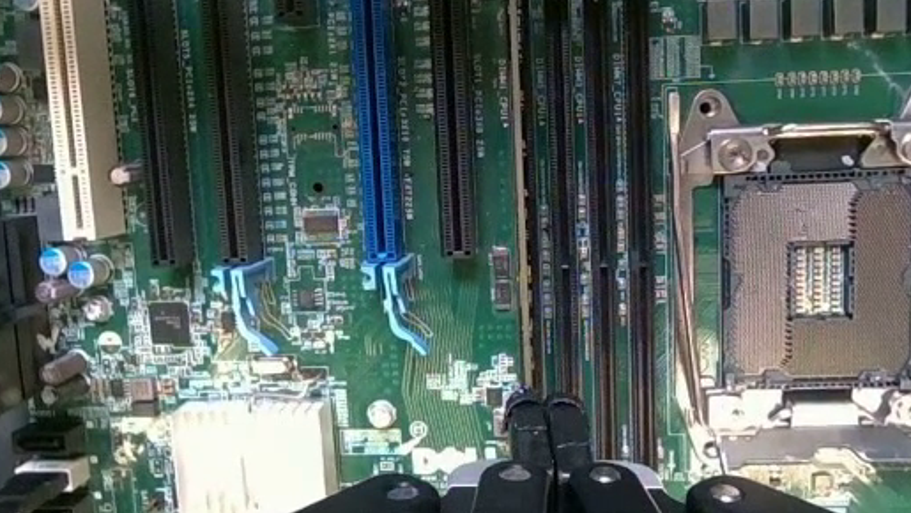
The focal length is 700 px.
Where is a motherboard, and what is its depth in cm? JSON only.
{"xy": [363, 390], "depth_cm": 20.0}
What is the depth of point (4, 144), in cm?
19.1
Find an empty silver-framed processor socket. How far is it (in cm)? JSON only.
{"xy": [819, 264], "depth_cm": 18.4}
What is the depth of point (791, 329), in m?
0.186
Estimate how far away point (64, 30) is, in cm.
17.9
